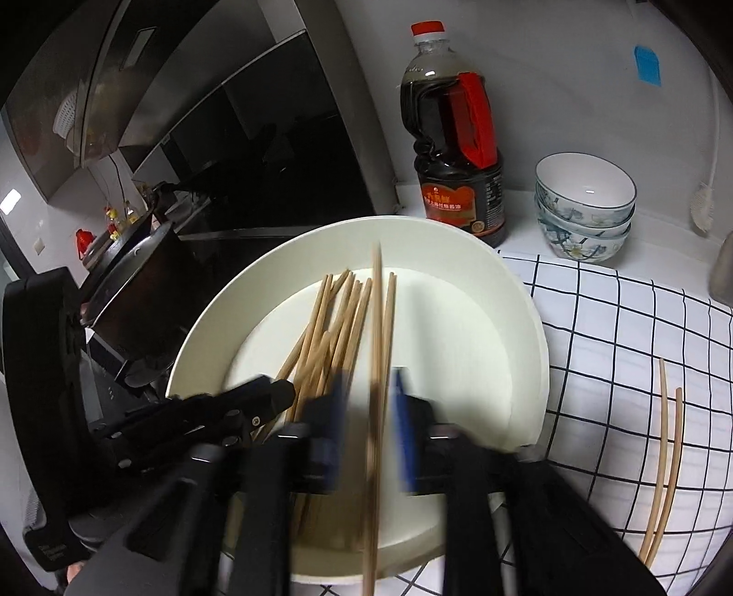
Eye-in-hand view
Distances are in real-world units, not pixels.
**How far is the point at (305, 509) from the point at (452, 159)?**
32.4 cm

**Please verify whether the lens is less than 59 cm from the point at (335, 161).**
yes

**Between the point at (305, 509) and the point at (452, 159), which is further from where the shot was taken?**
the point at (452, 159)

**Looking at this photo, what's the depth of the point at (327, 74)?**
22.7 cm

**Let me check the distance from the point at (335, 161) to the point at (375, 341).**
24.2 cm

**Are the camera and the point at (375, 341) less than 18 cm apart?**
no

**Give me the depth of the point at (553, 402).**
17.7 cm

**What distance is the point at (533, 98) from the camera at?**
21.1 cm

